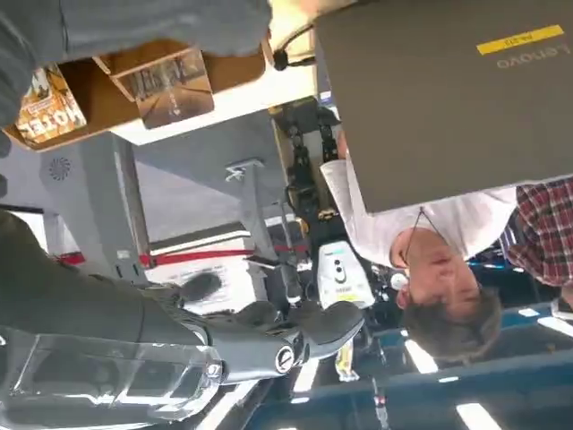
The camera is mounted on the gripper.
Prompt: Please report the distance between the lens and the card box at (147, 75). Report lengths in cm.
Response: Estimated at 26cm.

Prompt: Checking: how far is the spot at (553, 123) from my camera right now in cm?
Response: The spot at (553, 123) sits about 33cm away.

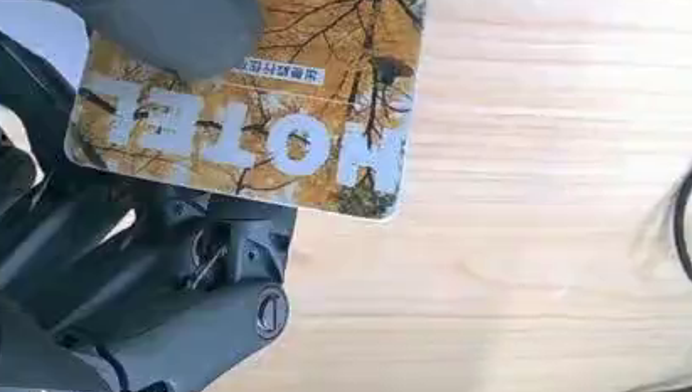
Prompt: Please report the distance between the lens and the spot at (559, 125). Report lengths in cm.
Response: Estimated at 31cm.

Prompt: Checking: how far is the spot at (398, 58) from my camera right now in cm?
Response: The spot at (398, 58) sits about 12cm away.

